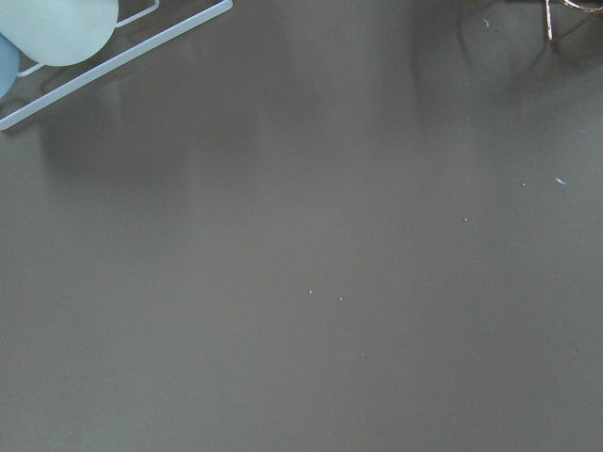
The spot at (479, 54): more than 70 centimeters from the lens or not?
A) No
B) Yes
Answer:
A) No
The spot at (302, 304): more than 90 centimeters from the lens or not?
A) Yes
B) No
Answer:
B) No
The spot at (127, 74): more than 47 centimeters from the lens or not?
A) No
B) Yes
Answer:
A) No
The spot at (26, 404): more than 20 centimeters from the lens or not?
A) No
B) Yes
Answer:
B) Yes
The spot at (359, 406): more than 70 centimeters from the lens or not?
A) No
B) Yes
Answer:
A) No
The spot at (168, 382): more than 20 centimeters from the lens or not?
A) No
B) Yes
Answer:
B) Yes
